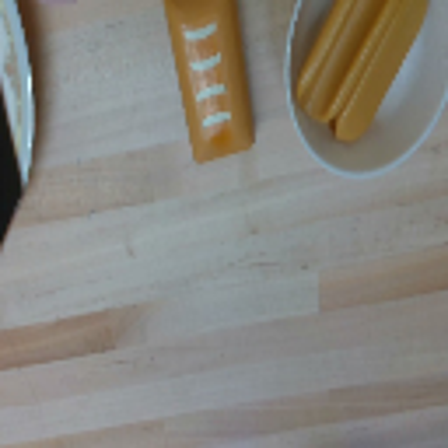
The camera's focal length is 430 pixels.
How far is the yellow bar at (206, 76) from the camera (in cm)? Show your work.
Real span ≈ 4.6 cm
Edge pixels: (180, 81), (246, 70)
Span in the image = √((246 − 180)² + (81 − 70)²) = 67 px
Depth = focal length × real span / span in the image = 430 × 4.6 / 67 = 29.5 cm
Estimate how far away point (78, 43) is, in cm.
30.4
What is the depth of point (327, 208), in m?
0.347
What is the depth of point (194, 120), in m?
0.300
